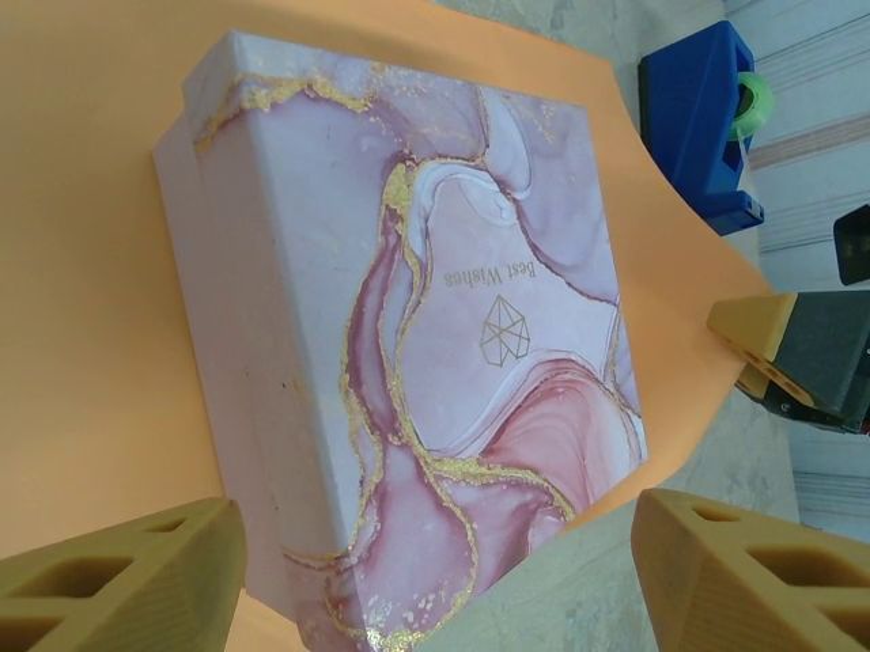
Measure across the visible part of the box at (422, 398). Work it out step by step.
Physical size: about 14.5 cm
Edge pixels: (360, 58), (460, 606)
Apparent size = sqrt((460 - 360)^2 + (606 - 58)^2) = 557 px
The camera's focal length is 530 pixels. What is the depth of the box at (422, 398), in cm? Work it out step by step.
Distance = focal length * physical size / apparent size = 530 * 14.5 / 557 = 13.8 cm
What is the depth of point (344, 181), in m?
0.128
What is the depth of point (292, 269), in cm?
11.6
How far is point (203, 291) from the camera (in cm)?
14.9
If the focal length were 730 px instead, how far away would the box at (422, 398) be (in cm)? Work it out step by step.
Distance = focal length * physical size / apparent size = 730 * 14.5 / 557 = 19.0 cm
